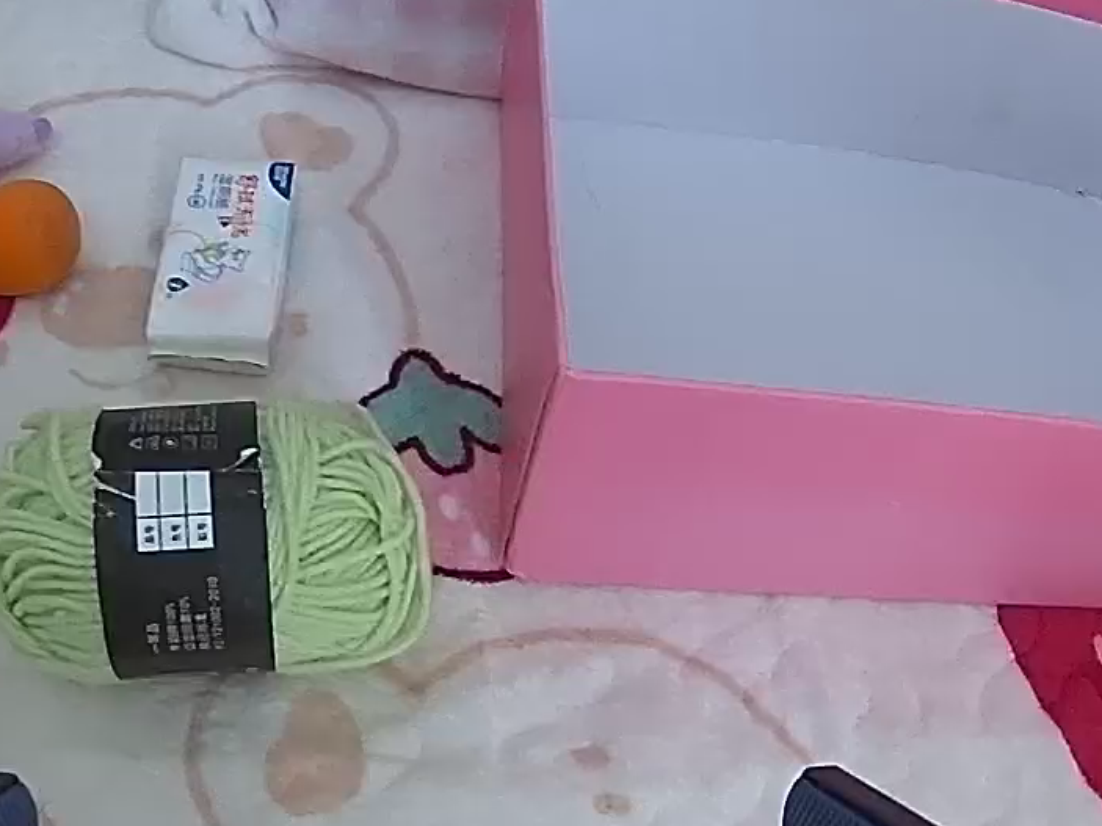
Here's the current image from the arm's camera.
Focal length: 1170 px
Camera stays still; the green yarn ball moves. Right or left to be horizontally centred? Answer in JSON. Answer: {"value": "right"}
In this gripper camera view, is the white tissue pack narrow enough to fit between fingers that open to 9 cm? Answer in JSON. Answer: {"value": true}
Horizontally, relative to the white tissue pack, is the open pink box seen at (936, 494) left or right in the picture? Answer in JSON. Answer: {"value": "right"}
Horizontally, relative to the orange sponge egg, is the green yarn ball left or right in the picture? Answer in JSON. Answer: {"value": "right"}
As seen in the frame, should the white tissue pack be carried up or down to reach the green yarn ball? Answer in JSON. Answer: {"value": "down"}
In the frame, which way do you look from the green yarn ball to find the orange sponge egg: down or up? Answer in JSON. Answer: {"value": "up"}
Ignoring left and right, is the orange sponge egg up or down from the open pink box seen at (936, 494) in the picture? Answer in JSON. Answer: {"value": "up"}
